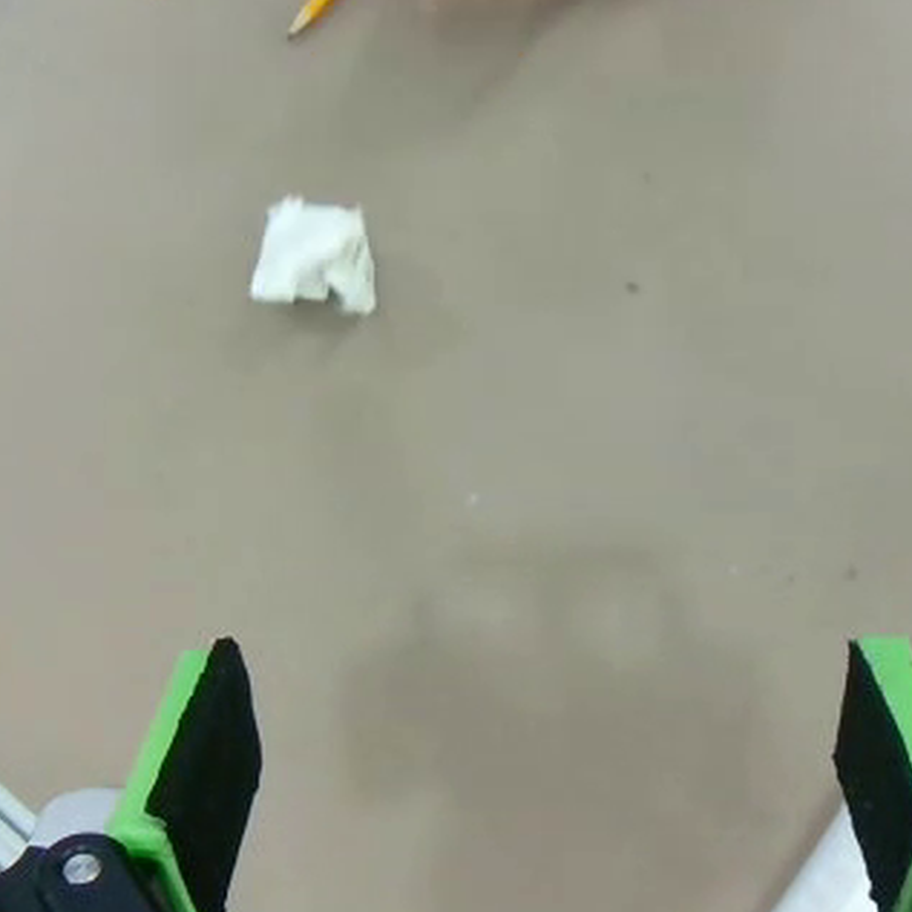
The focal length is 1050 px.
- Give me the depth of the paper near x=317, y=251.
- Roughly 16.8 inches from the viewpoint.
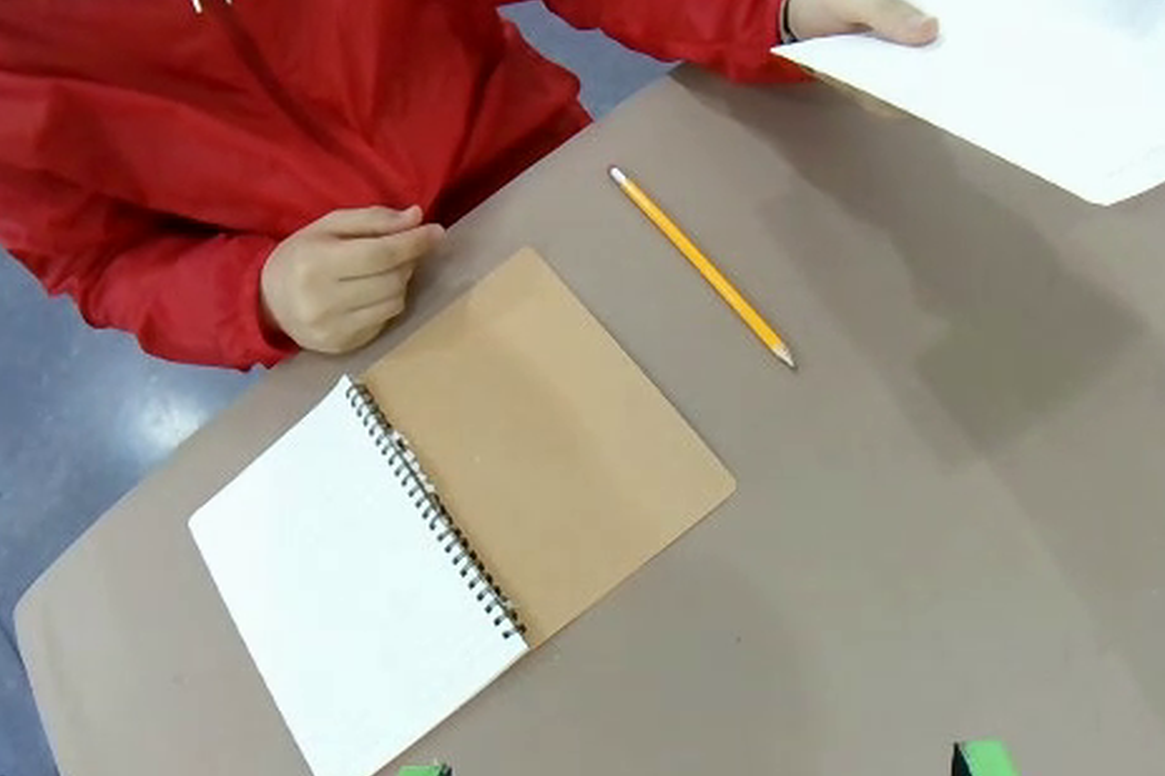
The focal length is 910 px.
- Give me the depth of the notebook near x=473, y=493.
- Roughly 19.6 inches from the viewpoint.
